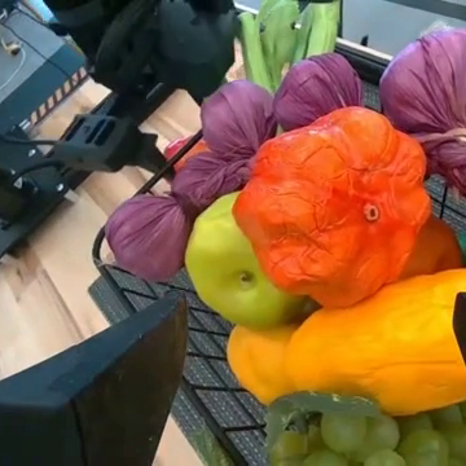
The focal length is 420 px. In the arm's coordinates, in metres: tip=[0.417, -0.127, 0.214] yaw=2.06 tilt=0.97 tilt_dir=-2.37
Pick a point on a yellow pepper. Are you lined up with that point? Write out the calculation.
Yellow pepper: pixel (408, 338)
Going straight down, the gripper lands at: (379, 369)
Offset right in the image ~ 0.013 m
Offset up in the image ~ 0.010 m
Image right, in the arm's axes = (cos(yaw), sin(yaw)) = (cos(2.06), sin(2.06)) = (-0.470, 0.883)
Image up, in the arm's axes = (-sin(yaw), cos(yaw)) = (-0.883, -0.470)
Move = offset right * image right + offset up * image up = 0.013 * (-0.470, 0.883) + 0.010 * (-0.883, -0.470) = (-0.015, 0.007) m
Goal = tip + move = (0.417, -0.127) + (-0.015, 0.007) = (0.402, -0.120) m
Length of the move = sqrt((-0.015)**2 + 0.007**2) = 0.017 m
Lined up (within 0.02 m)? 0.017 < 0.02, so yes
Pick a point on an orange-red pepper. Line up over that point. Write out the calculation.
Orange-red pepper: pixel (329, 212)
Going straight down, the gripper lands at: (379, 369)
Offset right in the image ~ -0.004 m
Offset up in the image ~ 0.044 m
Image right, in the arm's axes = (cos(yaw), sin(yaw)) = (cos(2.06), sin(2.06)) = (-0.470, 0.883)
Image up, in the arm's axes = (-sin(yaw), cos(yaw)) = (-0.883, -0.470)
Move = offset right * image right + offset up * image up = -0.004 * (-0.470, 0.883) + 0.044 * (-0.883, -0.470) = (-0.037, -0.024) m
Goal = tip + move = (0.417, -0.127) + (-0.037, -0.024) = (0.380, -0.151) m
Length of the move = sqrt((-0.037)**2 + (-0.024)**2) = 0.044 m
Already lined up (within 0.02 m)? 0.044 >= 0.02, so no
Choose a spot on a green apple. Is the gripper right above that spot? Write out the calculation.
Green apple: pixel (227, 264)
Going straight down, the gripper lands at: (379, 369)
Offset right in the image ~ -0.066 m
Offset up in the image ~ 0.053 m
Image right, in the arm's axes = (cos(yaw), sin(yaw)) = (cos(2.06), sin(2.06)) = (-0.470, 0.883)
Image up, in the arm's axes = (-sin(yaw), cos(yaw)) = (-0.883, -0.470)
Move = offset right * image right + offset up * image up = -0.066 * (-0.470, 0.883) + 0.053 * (-0.883, -0.470) = (-0.016, -0.083) m
Goal = tip + move = (0.417, -0.127) + (-0.016, -0.083) = (0.401, -0.210) m
Length of the move = sqrt((-0.016)**2 + (-0.083)**2) = 0.085 m
Lined up (within 0.02 m)? 0.085 >= 0.02, so no
